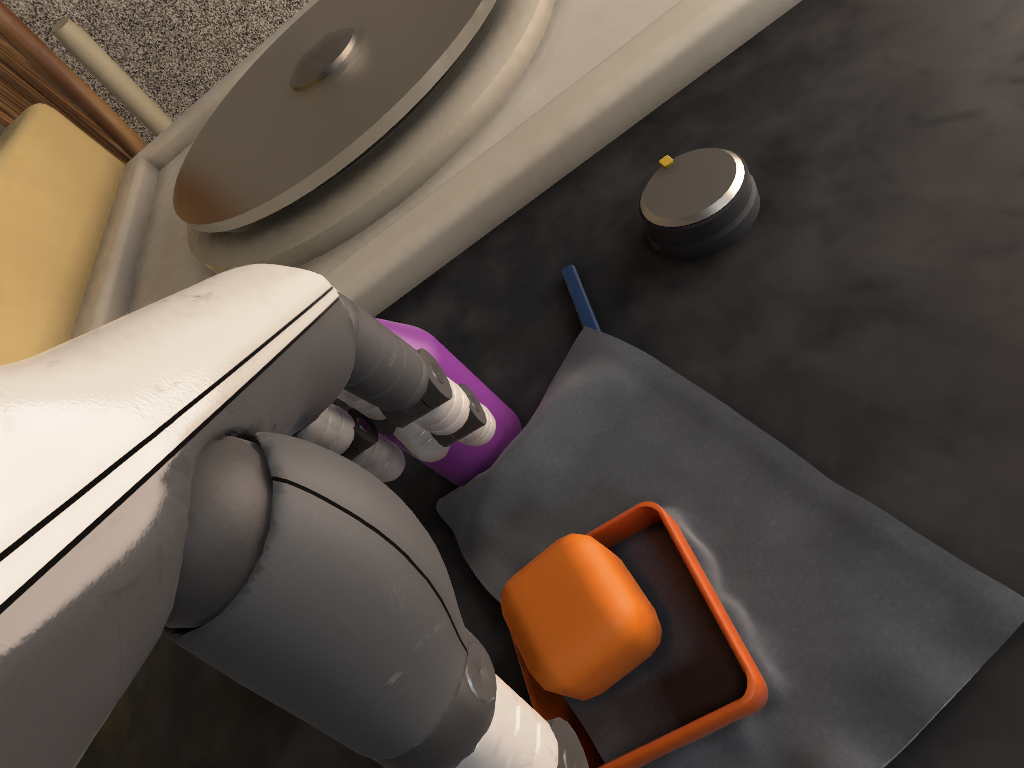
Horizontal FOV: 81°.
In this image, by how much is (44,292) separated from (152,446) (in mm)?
1074

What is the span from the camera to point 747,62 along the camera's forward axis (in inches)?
19.80

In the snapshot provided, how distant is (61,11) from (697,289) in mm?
2590

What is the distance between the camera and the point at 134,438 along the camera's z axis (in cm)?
8.5

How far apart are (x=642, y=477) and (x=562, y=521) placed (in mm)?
55

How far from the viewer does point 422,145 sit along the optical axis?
0.665 m

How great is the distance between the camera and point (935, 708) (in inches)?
9.30

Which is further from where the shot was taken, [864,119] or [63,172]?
[63,172]

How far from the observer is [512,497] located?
381 millimetres

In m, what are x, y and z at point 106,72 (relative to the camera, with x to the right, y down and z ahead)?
(-1.166, -0.896, 1.737)

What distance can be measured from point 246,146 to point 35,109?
0.700 metres

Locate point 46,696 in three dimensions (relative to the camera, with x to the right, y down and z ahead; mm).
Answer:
(-52, 35, 67)

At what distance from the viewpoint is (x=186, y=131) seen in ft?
4.211

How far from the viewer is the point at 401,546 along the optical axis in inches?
4.34

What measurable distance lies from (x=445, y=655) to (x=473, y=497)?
26.8cm

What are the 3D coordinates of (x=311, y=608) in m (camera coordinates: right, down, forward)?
(-0.032, 0.036, 0.098)

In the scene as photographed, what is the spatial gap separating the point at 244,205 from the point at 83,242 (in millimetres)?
552

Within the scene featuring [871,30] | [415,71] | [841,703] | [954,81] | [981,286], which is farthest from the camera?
[415,71]

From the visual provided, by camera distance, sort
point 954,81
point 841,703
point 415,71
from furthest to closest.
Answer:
point 415,71 → point 954,81 → point 841,703

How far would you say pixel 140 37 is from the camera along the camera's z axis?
2.138 meters

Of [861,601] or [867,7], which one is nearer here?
[861,601]

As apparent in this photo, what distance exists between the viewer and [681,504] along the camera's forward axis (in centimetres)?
33.4
